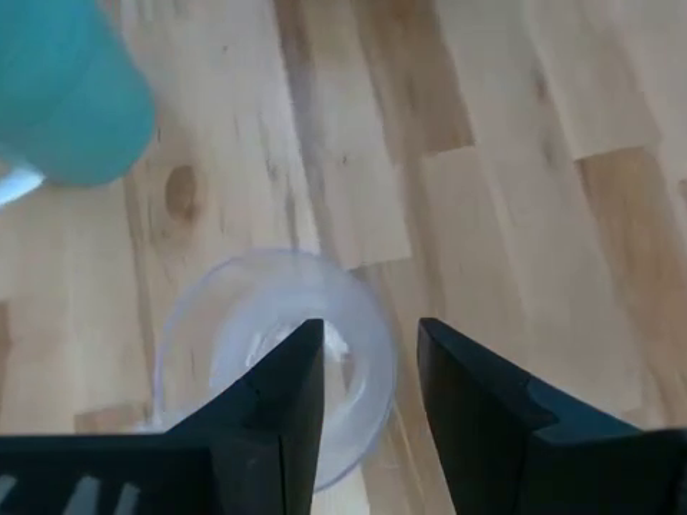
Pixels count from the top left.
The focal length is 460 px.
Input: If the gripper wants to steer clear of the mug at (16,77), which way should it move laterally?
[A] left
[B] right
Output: B
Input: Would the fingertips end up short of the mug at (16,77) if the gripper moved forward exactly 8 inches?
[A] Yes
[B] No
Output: B
